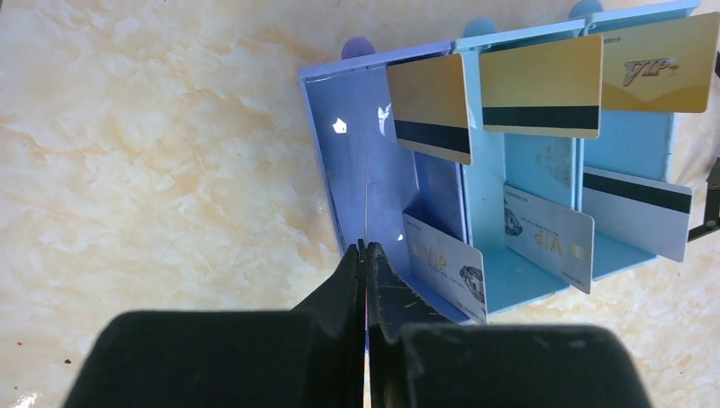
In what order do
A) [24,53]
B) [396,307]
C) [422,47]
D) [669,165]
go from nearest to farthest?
[396,307] → [422,47] → [24,53] → [669,165]

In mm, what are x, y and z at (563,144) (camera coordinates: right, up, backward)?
(119, 36, -221)

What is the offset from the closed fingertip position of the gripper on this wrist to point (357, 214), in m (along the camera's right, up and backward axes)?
(-0.006, 0.012, -0.120)

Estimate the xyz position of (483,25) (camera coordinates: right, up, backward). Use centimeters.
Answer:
(8.1, 12.4, -25.3)

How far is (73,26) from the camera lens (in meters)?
0.20

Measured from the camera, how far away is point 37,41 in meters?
0.20

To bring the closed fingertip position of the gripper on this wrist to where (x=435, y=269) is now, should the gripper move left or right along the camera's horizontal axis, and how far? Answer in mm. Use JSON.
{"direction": "right", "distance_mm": 48}

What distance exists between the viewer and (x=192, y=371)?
3.0cm

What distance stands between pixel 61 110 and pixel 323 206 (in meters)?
0.17

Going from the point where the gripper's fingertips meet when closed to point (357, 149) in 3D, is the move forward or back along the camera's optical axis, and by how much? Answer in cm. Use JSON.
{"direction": "forward", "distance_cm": 10.6}

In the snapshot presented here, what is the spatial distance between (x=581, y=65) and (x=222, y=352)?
0.23 meters

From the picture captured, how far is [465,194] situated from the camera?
20.6 cm

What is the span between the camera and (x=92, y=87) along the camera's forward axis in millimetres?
211

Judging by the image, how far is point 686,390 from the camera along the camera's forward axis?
0.44 m

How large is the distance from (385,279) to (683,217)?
0.24 meters

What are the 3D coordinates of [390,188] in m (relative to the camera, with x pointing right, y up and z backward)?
(0.018, 0.012, -0.269)

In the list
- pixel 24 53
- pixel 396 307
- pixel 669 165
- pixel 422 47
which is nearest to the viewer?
pixel 396 307

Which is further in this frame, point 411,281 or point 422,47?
point 411,281

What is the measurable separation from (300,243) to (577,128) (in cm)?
19.3

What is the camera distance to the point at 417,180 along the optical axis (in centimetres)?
27.1

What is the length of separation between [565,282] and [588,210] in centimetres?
8.8

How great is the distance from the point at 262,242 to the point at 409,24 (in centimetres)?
18.1

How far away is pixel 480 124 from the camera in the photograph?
10.63 inches

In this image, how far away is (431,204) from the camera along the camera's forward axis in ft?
0.83

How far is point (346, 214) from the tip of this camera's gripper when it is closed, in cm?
11.9

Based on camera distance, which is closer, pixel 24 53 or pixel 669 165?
pixel 24 53

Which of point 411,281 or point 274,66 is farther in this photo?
point 411,281
